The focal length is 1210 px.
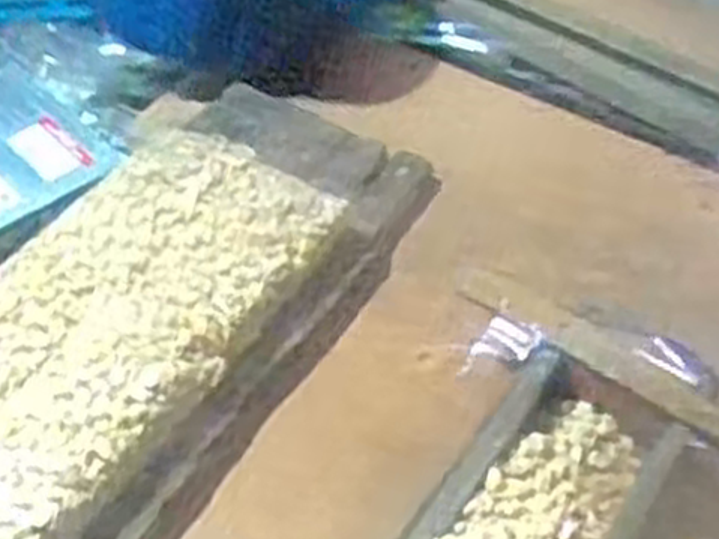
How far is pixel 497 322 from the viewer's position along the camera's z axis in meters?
0.652

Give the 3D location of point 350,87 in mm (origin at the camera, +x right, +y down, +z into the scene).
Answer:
(-7, -133, 895)

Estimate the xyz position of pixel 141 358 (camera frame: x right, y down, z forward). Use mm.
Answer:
(-111, 45, 605)

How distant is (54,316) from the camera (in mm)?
618

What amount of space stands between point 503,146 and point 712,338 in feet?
0.647

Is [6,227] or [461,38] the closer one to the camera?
[6,227]

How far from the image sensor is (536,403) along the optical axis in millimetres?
633

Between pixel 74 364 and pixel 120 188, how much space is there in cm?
12.9

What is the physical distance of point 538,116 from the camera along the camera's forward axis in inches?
34.16

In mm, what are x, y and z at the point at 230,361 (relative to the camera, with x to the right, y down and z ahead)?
(-69, 49, 637)

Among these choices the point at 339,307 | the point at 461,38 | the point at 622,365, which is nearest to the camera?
the point at 622,365

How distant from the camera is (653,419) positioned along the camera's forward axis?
2.060 feet

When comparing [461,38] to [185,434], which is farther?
[461,38]

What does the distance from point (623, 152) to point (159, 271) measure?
0.375m

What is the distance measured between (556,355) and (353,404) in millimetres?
119

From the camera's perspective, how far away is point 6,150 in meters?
0.751

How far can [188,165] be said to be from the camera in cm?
70.8

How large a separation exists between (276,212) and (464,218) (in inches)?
5.58

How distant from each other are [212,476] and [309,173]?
23.2 centimetres

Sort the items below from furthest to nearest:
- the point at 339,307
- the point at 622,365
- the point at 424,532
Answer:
the point at 339,307 → the point at 622,365 → the point at 424,532

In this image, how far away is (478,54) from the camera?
35.99 inches

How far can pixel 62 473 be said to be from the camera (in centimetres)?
55.3
